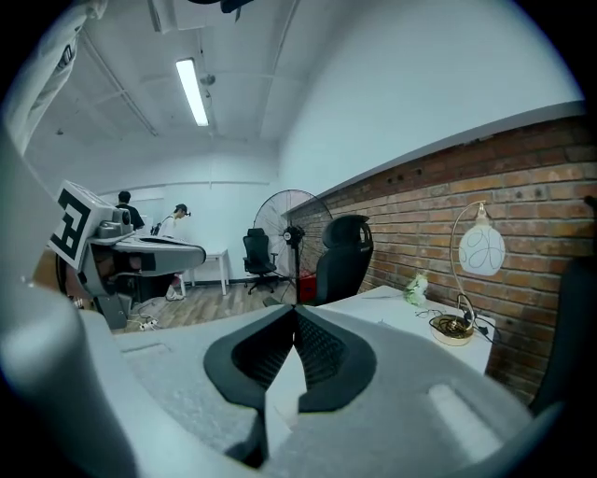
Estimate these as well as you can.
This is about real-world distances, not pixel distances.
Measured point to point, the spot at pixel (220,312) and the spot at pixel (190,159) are 299cm apart.
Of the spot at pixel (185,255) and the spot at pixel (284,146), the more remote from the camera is the spot at pixel (284,146).
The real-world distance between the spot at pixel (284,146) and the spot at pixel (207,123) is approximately 140cm.
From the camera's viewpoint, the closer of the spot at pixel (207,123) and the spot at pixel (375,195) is the spot at pixel (375,195).
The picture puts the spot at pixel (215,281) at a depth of 261cm.
